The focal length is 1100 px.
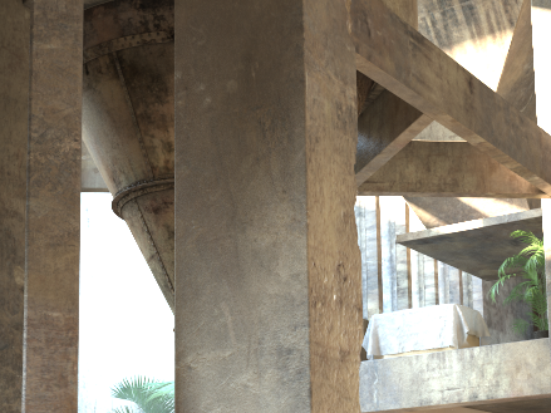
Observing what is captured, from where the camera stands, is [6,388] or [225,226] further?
[6,388]

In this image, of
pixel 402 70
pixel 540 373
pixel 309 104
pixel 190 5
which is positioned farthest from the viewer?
pixel 540 373

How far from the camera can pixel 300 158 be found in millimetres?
7137

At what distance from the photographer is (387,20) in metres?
10.3

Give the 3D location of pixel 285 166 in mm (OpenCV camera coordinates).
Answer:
(70, -250, 7194)

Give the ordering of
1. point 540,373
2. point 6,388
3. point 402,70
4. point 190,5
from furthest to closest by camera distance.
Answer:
point 540,373, point 402,70, point 6,388, point 190,5

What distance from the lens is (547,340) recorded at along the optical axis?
44.2ft

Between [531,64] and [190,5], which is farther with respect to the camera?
[531,64]

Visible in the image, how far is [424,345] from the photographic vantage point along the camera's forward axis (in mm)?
15247

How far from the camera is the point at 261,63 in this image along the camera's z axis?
24.7ft

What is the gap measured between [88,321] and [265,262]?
49923 mm

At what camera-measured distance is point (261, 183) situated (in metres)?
7.28

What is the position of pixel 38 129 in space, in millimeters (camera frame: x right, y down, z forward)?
(-1513, -472, 7542)

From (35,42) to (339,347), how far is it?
2836 mm

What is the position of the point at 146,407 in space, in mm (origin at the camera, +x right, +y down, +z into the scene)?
(-6293, 9765, 54111)

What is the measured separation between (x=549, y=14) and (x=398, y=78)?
474cm

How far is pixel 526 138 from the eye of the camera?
12.6m

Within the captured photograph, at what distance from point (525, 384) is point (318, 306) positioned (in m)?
7.38

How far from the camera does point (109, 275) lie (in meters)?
57.0

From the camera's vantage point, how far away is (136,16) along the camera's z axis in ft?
33.6

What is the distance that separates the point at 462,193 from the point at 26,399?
750cm

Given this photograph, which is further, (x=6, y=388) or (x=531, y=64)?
(x=531, y=64)

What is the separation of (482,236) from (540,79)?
352 cm
